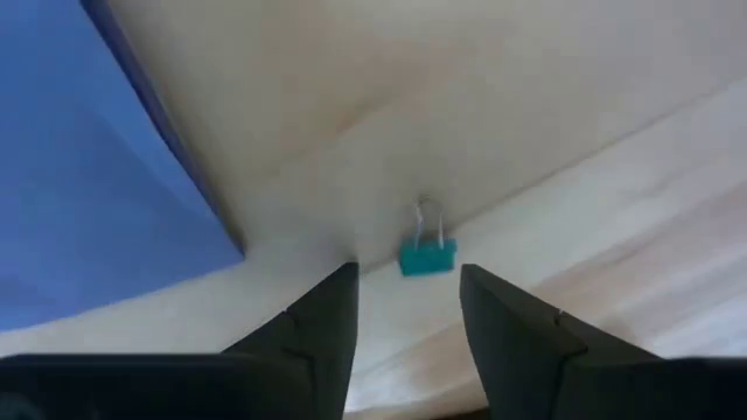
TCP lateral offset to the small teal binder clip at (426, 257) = right 0.004 metres
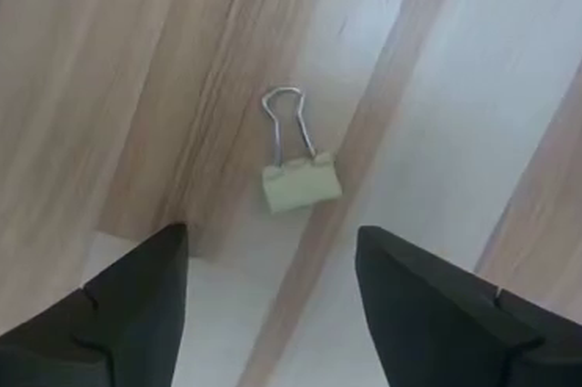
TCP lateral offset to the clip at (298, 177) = right 0.005 metres
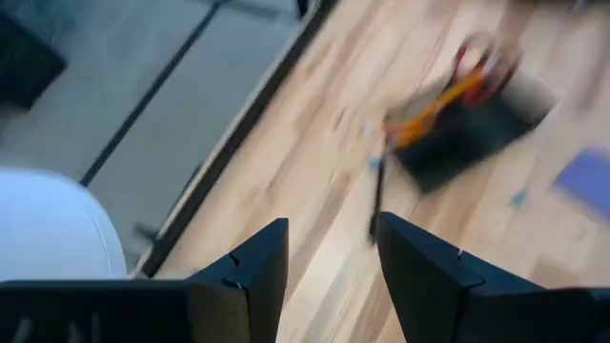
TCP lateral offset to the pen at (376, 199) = right 0.096 metres
